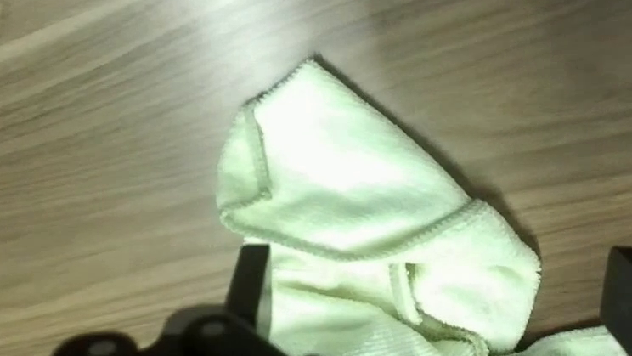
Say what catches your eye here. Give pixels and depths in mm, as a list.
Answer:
- towel (362,170): 278 mm

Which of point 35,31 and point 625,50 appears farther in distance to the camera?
point 35,31

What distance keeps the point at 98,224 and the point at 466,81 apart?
20.0 centimetres

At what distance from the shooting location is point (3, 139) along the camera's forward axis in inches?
12.56

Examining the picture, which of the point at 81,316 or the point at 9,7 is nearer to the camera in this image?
the point at 9,7

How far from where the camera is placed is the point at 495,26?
0.270 meters

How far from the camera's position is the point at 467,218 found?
10.85 inches

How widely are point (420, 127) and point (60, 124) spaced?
177 mm

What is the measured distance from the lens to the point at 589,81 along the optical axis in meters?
0.273

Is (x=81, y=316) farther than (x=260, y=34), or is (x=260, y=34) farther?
(x=81, y=316)

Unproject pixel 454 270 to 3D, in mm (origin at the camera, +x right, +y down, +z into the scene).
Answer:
(63, 42, 283)

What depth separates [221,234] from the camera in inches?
12.64

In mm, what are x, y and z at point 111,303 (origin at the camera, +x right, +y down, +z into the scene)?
(-113, 70, 345)

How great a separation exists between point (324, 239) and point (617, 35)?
15.3 centimetres

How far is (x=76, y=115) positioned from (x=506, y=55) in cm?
20.7

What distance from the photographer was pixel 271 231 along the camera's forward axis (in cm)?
27.7

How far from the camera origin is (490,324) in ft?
0.981

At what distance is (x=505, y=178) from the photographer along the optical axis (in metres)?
0.293
